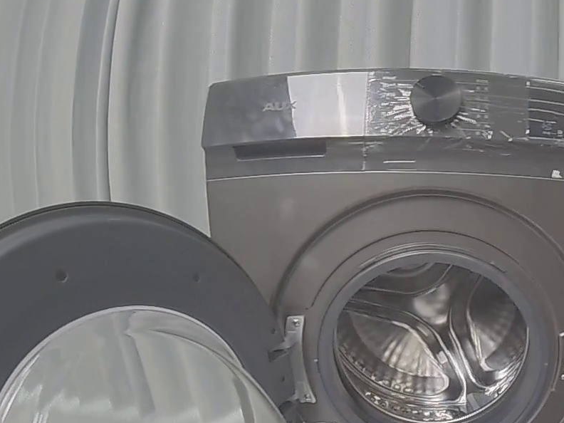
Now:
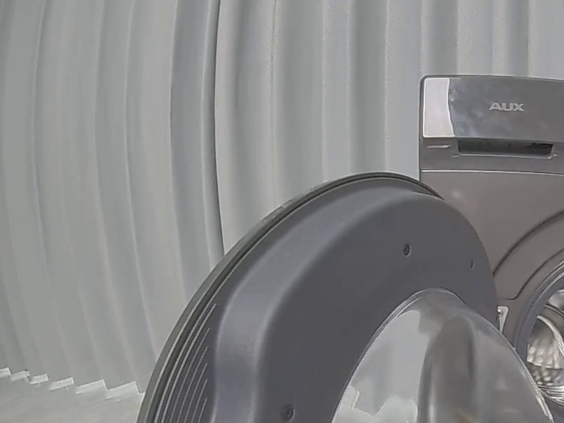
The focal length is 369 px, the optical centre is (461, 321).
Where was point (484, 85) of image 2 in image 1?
[261, 87]
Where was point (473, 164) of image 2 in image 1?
[249, 169]
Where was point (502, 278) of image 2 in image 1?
[292, 287]
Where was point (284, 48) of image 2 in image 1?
[169, 58]
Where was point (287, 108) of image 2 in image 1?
[171, 117]
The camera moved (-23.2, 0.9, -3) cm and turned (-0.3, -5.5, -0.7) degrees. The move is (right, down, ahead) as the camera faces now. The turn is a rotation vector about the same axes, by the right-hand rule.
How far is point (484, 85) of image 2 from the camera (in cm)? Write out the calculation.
Same point in image 1: (261, 87)
Lens distortion: too large to triangulate
Estimated depth ≈ 42.0 cm
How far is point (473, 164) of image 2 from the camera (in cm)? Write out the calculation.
Same point in image 1: (249, 169)
Lens distortion: too large to triangulate
Estimated depth ≈ 45.1 cm
